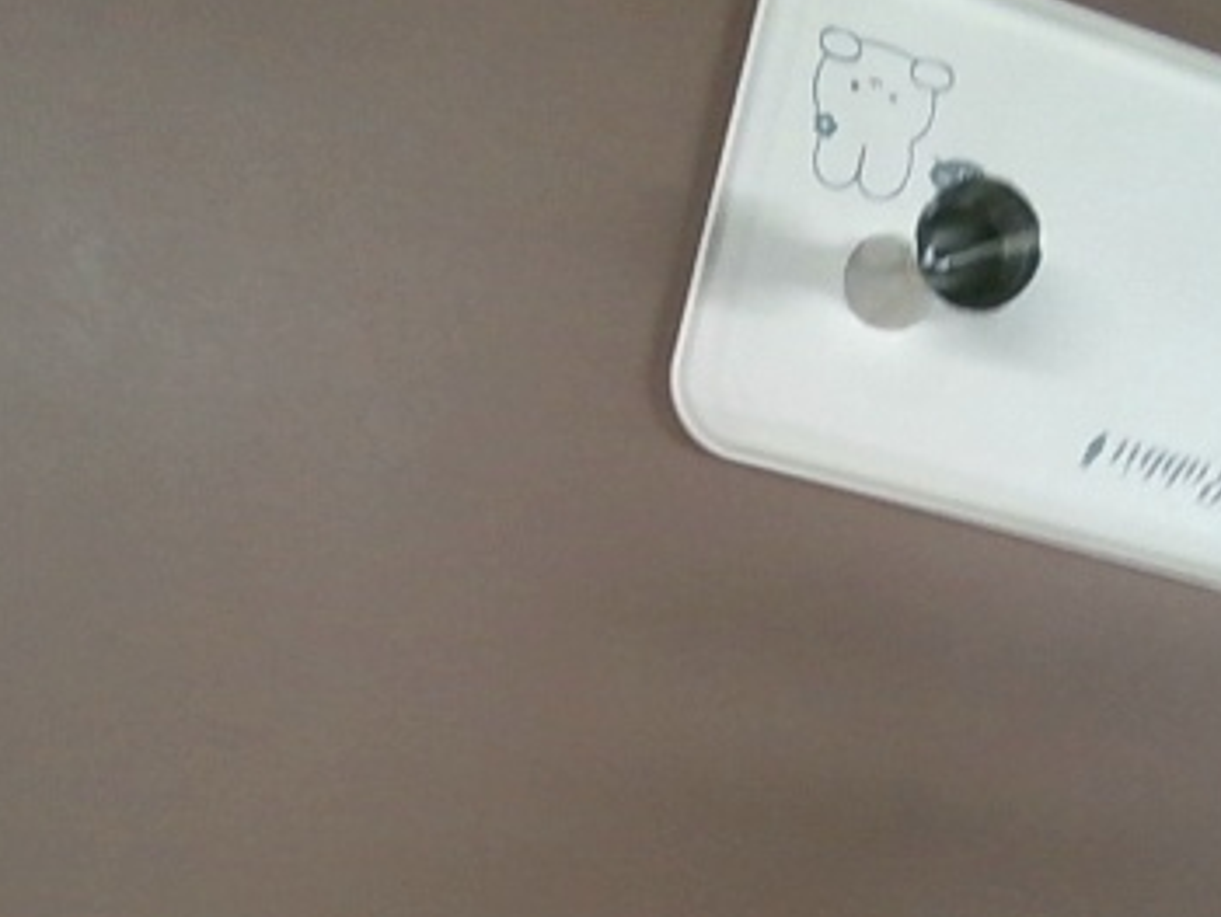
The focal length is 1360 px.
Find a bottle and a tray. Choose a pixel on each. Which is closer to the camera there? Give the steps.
Bottle: pixel (975, 238), depth ~ 46.7 cm
Tray: pixel (1184, 322), depth ~ 60.8 cm
Comparison: 46.7 < 60.8
Closer: bottle
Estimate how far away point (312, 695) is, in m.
0.56
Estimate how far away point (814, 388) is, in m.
0.58
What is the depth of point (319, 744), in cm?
56.2
